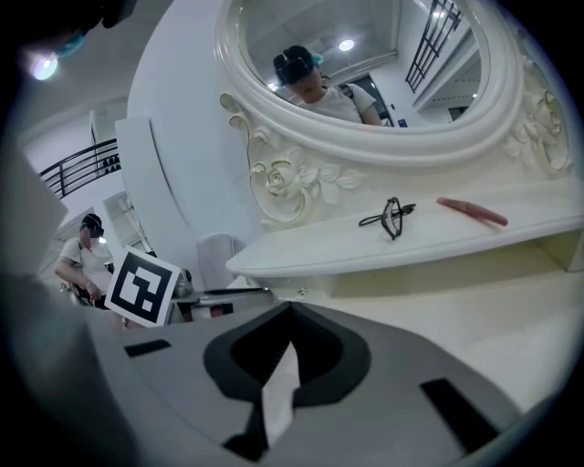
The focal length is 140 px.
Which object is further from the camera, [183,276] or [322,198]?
[322,198]

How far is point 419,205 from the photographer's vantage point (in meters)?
0.14

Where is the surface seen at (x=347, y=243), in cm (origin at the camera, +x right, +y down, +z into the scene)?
(5.9, 1.0, 14.6)

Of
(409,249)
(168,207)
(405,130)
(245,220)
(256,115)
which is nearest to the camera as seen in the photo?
(409,249)

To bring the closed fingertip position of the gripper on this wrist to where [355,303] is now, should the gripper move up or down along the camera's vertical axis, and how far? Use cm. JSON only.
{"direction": "down", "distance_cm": 4.1}

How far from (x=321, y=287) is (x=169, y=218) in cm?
91.0

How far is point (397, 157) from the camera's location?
0.445ft

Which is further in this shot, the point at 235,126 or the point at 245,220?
the point at 245,220

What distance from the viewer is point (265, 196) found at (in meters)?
0.28

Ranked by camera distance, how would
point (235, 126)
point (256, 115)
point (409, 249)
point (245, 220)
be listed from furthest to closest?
1. point (245, 220)
2. point (235, 126)
3. point (256, 115)
4. point (409, 249)

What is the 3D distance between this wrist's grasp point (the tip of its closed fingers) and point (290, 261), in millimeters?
56

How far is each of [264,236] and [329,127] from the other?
0.835 ft

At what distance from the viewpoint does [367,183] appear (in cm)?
18.2

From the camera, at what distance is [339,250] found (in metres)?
0.14

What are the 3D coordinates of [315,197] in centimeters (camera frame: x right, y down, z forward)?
(3.7, -6.4, 23.1)

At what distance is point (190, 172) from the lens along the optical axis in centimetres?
47.0

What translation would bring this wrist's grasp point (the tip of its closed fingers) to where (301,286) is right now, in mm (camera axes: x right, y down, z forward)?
(17, 16, 68)

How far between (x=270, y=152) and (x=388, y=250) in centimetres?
23.9

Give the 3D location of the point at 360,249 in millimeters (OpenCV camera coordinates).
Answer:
(64, 14, 124)

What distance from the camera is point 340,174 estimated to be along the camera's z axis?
7.65 inches

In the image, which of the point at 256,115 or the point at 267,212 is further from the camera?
the point at 267,212

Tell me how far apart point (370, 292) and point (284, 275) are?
12.5cm

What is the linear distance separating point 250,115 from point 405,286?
1.234 feet

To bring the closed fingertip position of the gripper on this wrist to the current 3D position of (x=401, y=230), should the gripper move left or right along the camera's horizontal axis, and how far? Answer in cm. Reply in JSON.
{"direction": "right", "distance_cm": 11.0}

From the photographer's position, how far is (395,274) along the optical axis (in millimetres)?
174

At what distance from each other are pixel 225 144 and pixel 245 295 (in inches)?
15.14

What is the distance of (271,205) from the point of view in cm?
28.4
